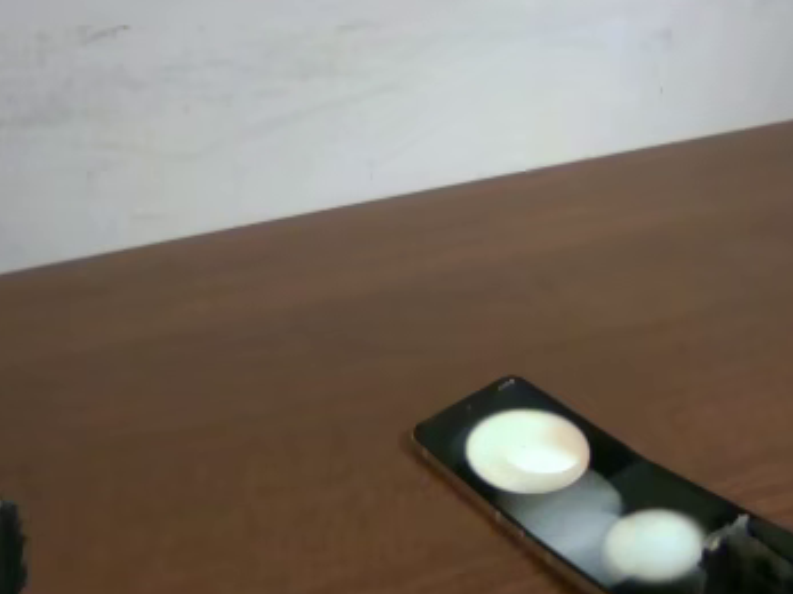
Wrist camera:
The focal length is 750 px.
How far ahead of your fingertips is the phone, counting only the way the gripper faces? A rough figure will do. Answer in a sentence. That'd be 15 centimetres.
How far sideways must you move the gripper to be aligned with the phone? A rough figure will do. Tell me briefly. For the phone: 9 centimetres to the right.
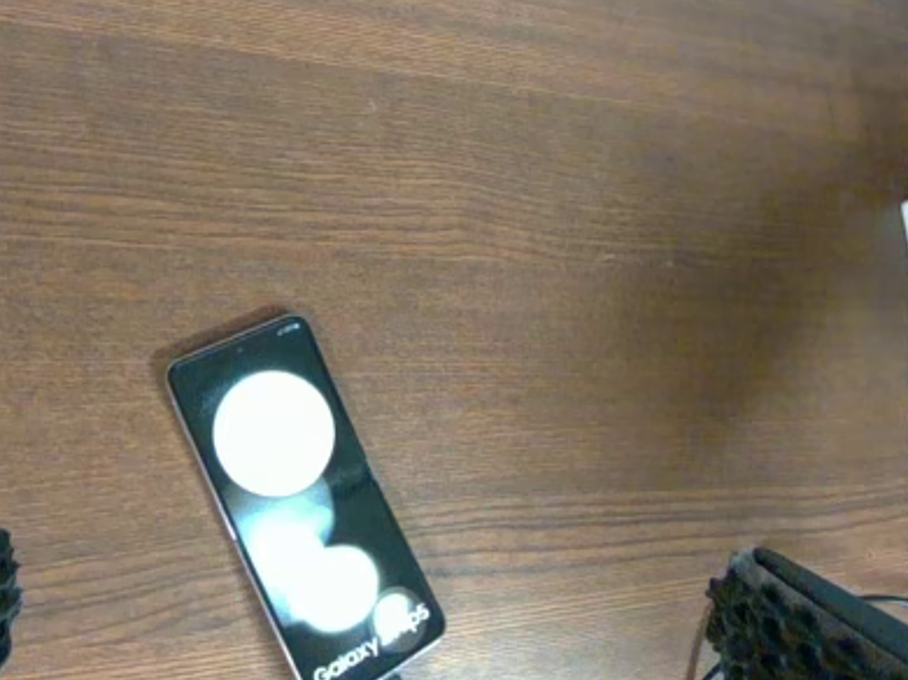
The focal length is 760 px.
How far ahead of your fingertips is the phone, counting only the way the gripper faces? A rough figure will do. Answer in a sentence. That'd be 19 centimetres.
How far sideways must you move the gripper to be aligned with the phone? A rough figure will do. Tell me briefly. For the phone: 3 centimetres to the left.
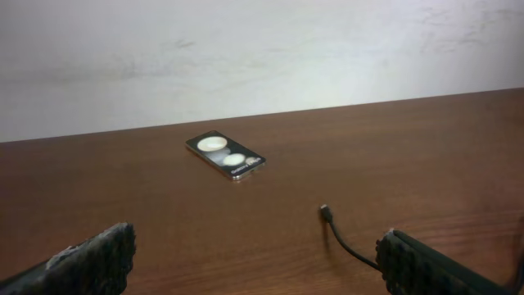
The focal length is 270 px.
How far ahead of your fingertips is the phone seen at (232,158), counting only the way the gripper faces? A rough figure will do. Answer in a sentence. That'd be 33 centimetres.
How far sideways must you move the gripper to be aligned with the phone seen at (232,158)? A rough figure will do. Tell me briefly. For the phone seen at (232,158): 5 centimetres to the left.
